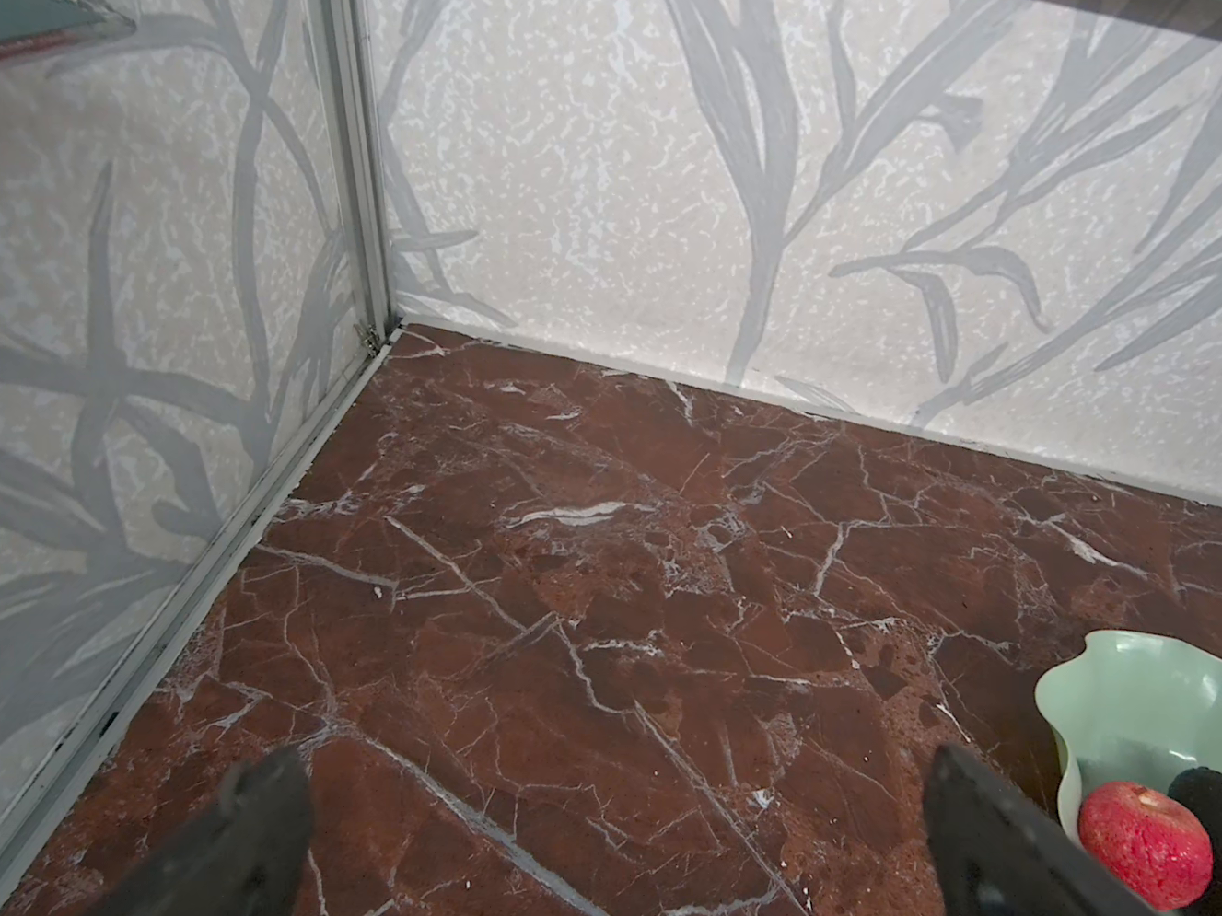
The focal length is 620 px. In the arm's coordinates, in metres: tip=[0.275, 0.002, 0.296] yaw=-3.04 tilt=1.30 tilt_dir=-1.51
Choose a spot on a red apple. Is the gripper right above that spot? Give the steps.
Red apple: pixel (1145, 832)
Going straight down, the gripper lands: below the picture
Error right in the picture: about 0.333 m
Error up in the picture: about 0.076 m
Picture right, in the arm's axes = (cos(yaw), sin(yaw)) = (cos(-3.04), sin(-3.04)) = (-0.995, -0.101)
Picture up, in the arm's axes = (-sin(yaw), cos(yaw)) = (0.101, -0.995)
Move = error right * picture right + error up * picture up = 0.333 * (-0.995, -0.101) + 0.076 * (0.101, -0.995) = (-0.324, -0.109) m
Goal = tip + move = (0.275, 0.002) + (-0.324, -0.109) = (-0.049, -0.107) m
Distance to move = sqrt((-0.324)^2 + (-0.109)^2) = 0.342 m
Lined up (within 0.02 m)? 0.342 >= 0.02, so no
